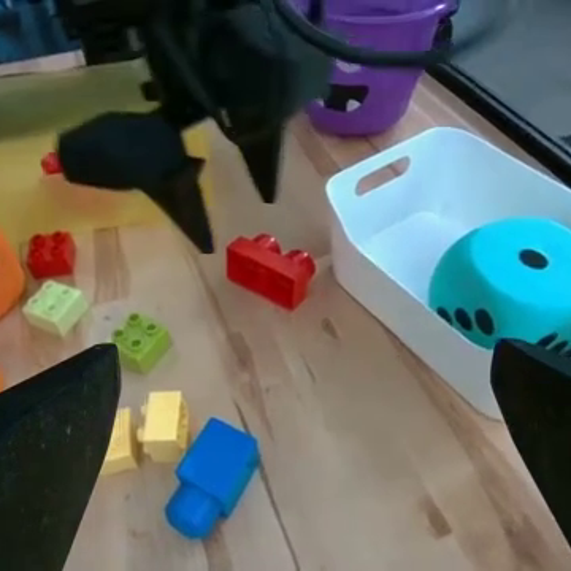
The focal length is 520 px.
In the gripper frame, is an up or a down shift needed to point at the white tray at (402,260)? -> Down.
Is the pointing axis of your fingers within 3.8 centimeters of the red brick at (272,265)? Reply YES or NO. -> NO.
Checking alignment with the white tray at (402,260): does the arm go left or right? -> Right.
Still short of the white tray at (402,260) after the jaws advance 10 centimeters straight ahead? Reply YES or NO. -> YES.
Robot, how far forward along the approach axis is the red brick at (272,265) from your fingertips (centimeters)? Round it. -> Roughly 26 centimeters.
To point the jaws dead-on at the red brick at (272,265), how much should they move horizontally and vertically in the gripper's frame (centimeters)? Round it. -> 1 centimeter left and 7 centimeters down.
